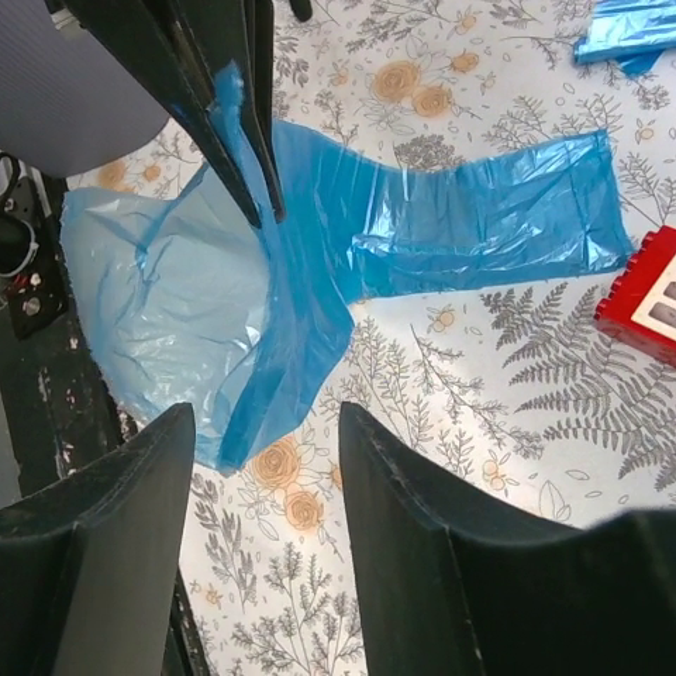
Is the gripper to the right or left of the red toy block at (x=659, y=309) in the image?
Answer: left
Left or right: which way does the red toy block at (x=659, y=309) travel to reach the trash bag at (x=500, y=221) in this shot?
Answer: left
Does moving the gripper forward 0.5 m result in the fingertips stopping short of the trash bag at (x=500, y=221)?
Answer: no
